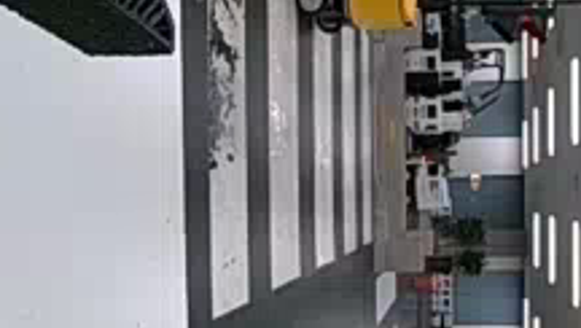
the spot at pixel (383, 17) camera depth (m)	3.74
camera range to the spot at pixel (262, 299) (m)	2.99
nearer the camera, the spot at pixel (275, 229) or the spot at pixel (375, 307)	spot at pixel (275, 229)
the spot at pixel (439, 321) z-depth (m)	10.39
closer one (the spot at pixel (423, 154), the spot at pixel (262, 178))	spot at pixel (262, 178)
